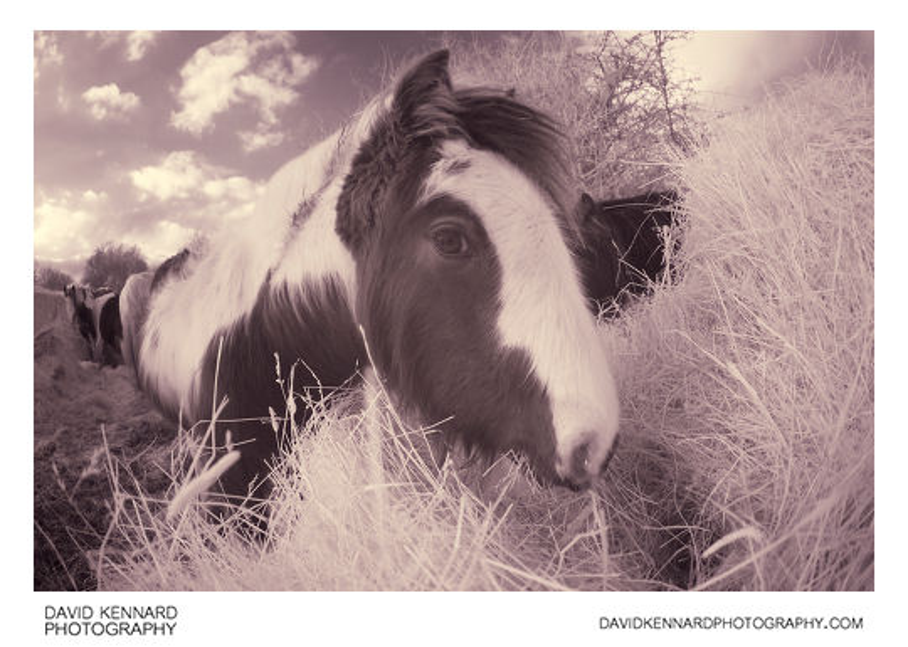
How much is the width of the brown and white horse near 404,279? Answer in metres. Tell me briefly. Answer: Around 0.65 m, I'd say.
